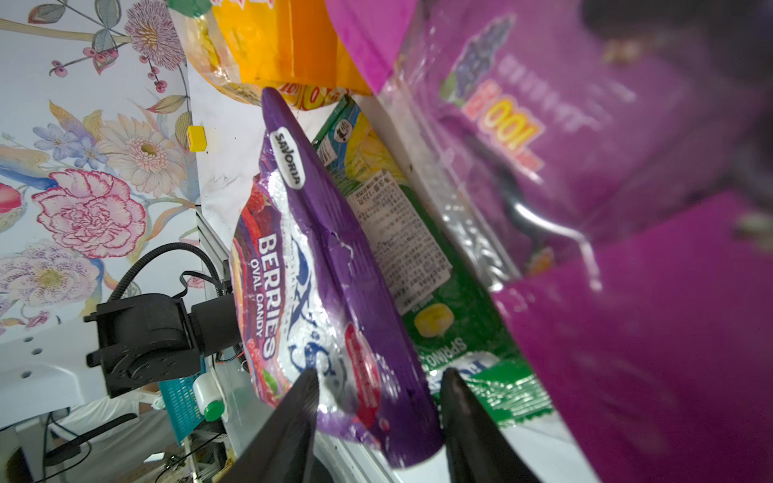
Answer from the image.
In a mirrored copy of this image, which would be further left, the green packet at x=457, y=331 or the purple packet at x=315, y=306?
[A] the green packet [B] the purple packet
A
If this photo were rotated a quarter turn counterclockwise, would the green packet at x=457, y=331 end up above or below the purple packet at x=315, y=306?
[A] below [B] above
B
